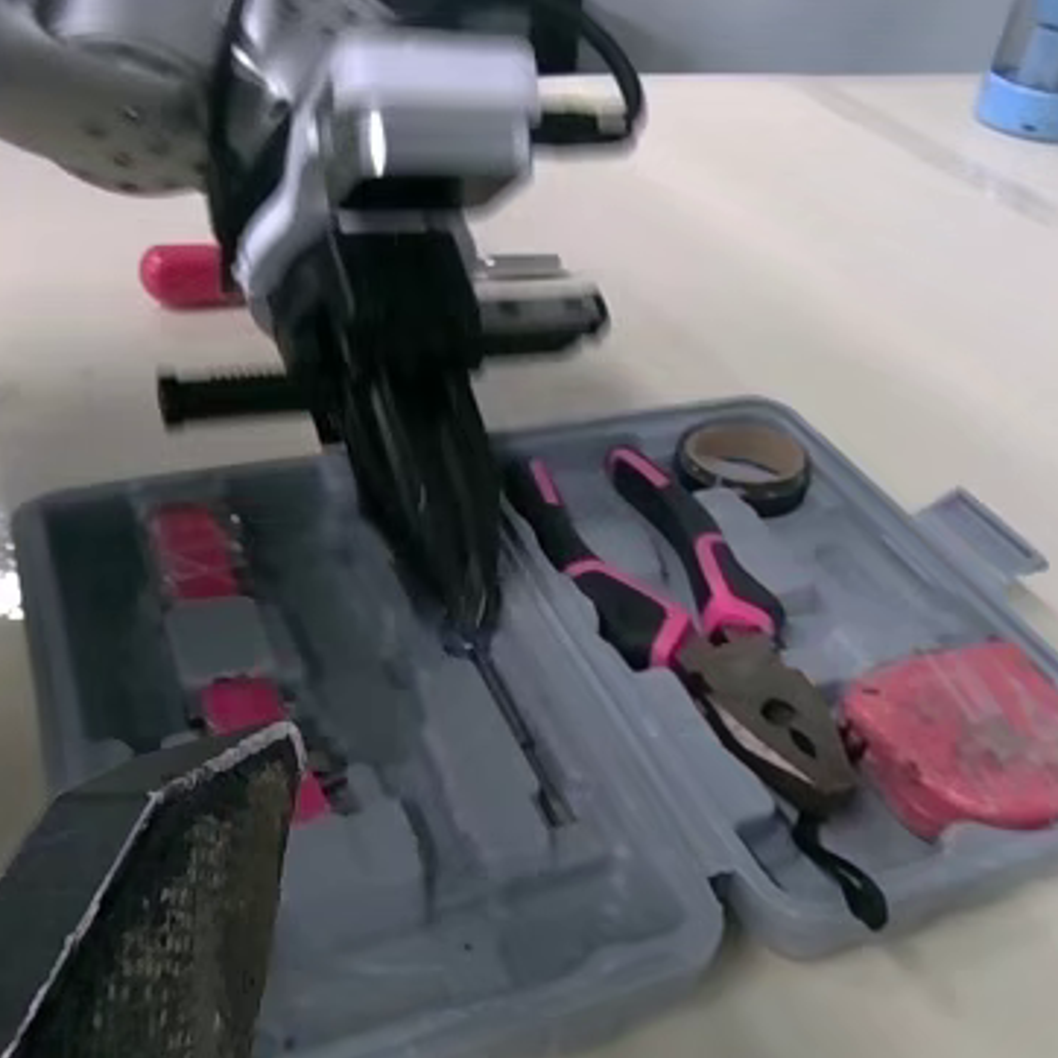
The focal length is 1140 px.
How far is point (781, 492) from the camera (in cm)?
35.5
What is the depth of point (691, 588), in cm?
32.1
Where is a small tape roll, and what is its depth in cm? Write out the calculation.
Position in the image: (749, 448)
Opposite edges: (683, 438), (809, 485)
Apparent size = √((809 - 683)² + (485 - 438)²) = 134 px
Physical size ≈ 4.3 cm
Depth = focal length × physical size / apparent size = 1140 × 4.3 / 134 = 36.6 cm
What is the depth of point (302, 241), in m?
0.275
